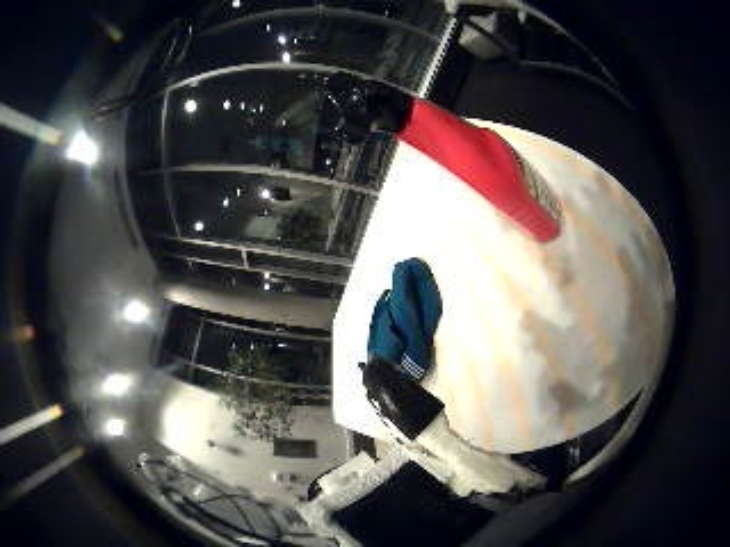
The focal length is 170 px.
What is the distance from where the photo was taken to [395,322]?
0.356m

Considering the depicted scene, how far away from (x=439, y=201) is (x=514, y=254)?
244 millimetres

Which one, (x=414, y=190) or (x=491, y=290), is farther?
(x=414, y=190)

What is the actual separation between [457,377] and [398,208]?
1.881 feet

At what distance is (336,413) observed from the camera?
100.3 centimetres

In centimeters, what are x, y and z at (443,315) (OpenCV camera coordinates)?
(16.6, 9.5, 32.7)

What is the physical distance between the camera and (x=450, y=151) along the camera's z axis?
0.301 feet

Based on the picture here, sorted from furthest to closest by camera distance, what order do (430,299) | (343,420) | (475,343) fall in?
(343,420) → (430,299) → (475,343)

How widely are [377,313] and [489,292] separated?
0.326 m

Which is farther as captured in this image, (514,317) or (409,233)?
(409,233)

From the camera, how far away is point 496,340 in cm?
20.4

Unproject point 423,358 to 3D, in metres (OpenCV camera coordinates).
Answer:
(0.118, 0.175, 0.303)

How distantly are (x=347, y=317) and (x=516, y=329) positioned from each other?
103.4cm

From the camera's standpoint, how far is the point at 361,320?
841 millimetres

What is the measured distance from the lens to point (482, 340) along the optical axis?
228 millimetres

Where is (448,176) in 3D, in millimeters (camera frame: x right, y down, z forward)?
(208, -226, 363)

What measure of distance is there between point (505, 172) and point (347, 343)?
3.542 feet

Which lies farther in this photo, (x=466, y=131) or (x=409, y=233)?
(x=409, y=233)

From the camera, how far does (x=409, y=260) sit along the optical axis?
0.408m

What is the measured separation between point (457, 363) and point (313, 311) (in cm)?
304.7

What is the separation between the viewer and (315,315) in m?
3.048

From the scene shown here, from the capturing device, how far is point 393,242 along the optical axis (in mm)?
630

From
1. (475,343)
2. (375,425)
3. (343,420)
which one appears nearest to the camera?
(475,343)
